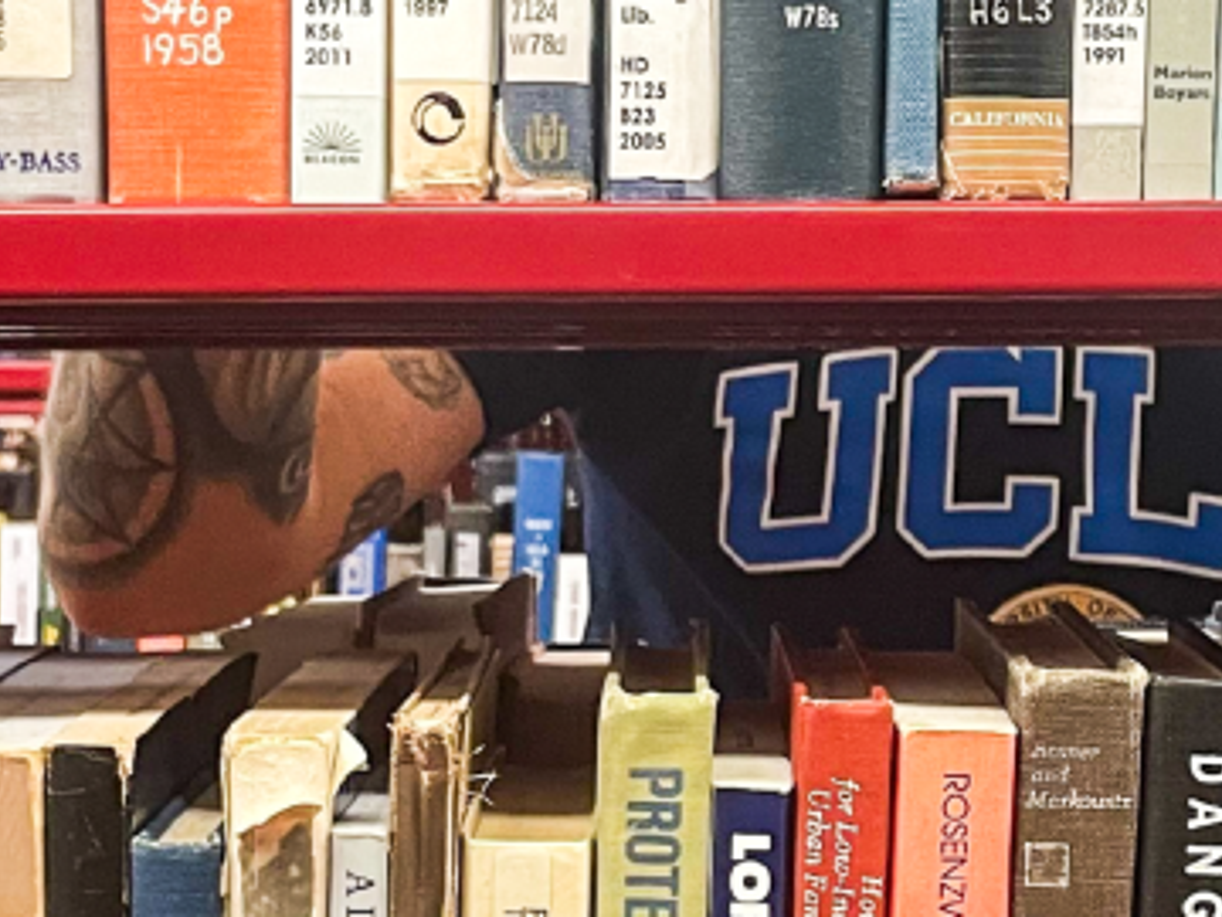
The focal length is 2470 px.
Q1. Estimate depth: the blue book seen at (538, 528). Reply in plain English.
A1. Maybe 2.70 metres.

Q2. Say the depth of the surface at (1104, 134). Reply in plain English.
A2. Depth: 1.27 metres.

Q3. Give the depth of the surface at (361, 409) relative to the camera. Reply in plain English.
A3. 1.89 metres or so.

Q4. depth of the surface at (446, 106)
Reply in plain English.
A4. Its depth is about 1.26 metres.

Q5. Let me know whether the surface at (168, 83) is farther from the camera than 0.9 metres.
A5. Yes

